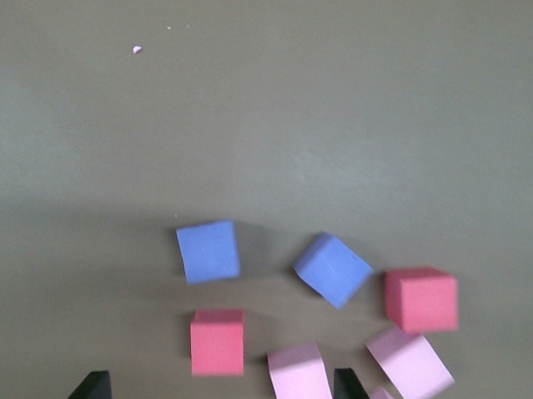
Aligning the TCP with the light blue block located at (329, 268) requires a shift to the right.
For the fingers to line up with the purple block located at (408, 359), the hand should shift 19.3 cm to the right.
For the fingertips to be even with the purple block located at (408, 359), the arm must advance 24.8 cm.
Measured against the claw, the reddish-pink block located at (217, 330) lies left.
